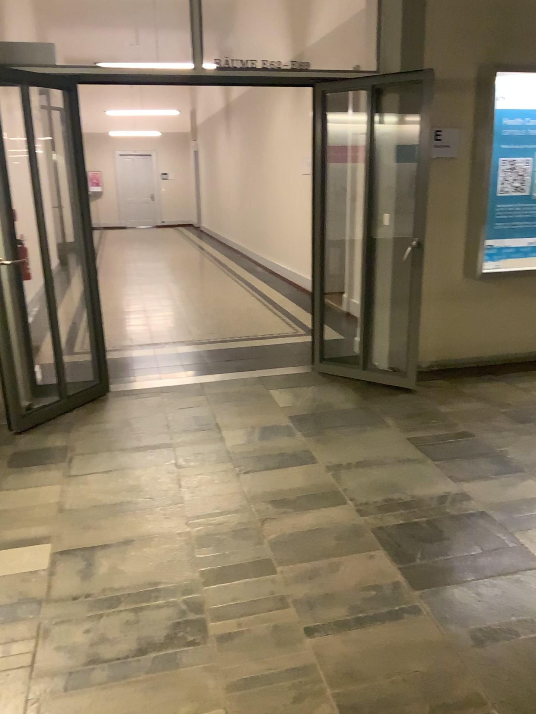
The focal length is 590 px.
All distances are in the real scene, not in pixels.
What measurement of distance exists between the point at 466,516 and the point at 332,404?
4.72 feet

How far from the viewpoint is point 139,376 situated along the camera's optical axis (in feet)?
14.7

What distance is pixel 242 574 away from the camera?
2.32 metres

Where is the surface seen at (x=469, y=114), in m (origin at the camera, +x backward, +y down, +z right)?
(-4.31, -1.70, 1.46)

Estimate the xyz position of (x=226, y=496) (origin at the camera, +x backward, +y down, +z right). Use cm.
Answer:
(-288, 71, -20)

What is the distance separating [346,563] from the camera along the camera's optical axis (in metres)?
2.37

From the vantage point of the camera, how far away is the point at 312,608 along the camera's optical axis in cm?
213

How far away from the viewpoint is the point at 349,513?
2729 mm

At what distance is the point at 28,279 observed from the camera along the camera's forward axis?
13.4 feet

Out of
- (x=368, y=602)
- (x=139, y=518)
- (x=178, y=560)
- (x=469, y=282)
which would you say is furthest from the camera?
(x=469, y=282)

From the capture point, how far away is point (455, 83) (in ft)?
13.9

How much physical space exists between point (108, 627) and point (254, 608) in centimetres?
51

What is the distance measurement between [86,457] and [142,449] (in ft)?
1.00

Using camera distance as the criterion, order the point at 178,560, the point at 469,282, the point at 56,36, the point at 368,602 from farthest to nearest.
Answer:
1. the point at 469,282
2. the point at 56,36
3. the point at 178,560
4. the point at 368,602

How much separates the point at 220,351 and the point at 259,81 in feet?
6.85

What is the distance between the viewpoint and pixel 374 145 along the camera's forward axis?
4.14 meters

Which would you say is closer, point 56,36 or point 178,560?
point 178,560

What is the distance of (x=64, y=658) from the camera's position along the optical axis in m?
1.93

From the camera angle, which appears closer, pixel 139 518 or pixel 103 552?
pixel 103 552

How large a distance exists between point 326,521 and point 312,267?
221 cm

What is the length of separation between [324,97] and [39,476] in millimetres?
3133

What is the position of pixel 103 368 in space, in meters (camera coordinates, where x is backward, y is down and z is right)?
(-4.25, 0.14, -1.17)

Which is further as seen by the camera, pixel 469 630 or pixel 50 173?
pixel 50 173
